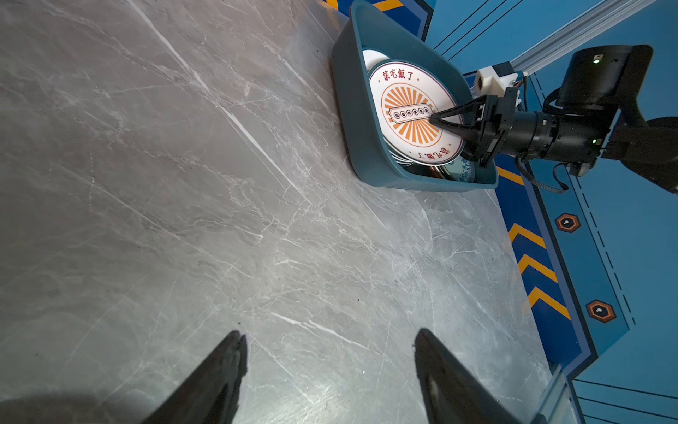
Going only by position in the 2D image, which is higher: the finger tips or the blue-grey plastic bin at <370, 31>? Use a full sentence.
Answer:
In the 2D image, the blue-grey plastic bin at <370, 31> appears higher than the finger tips.
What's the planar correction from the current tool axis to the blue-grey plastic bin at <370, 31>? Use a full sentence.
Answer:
The in-plane displacement from the gripper axis to the blue-grey plastic bin at <370, 31> amounts to 0.067 m to the right and 0.151 m up.
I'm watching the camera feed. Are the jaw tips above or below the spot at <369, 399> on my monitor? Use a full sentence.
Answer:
In the camera image, the jaw tips are above the spot at <369, 399>.
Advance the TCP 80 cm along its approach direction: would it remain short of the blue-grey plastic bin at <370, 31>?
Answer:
No.
